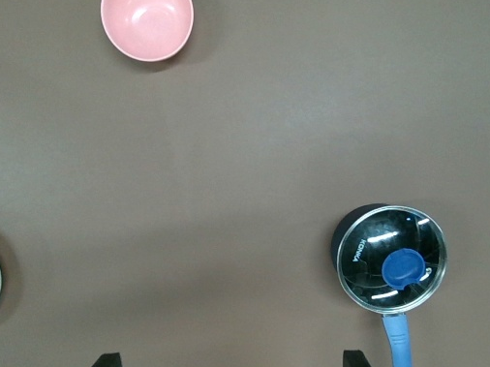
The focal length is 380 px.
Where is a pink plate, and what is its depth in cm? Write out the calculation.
Position in the image: (146, 21)
Edge pixels: (103, 25), (192, 25)
Span in pixels = 192 − 103 = 89 px
Real span ≈ 13.6 cm
Depth = focal length × real span / span in pixels = 380 × 13.6 / 89 = 58.1 cm
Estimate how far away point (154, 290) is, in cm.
67.2
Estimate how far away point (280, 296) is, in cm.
67.3
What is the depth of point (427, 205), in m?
0.65
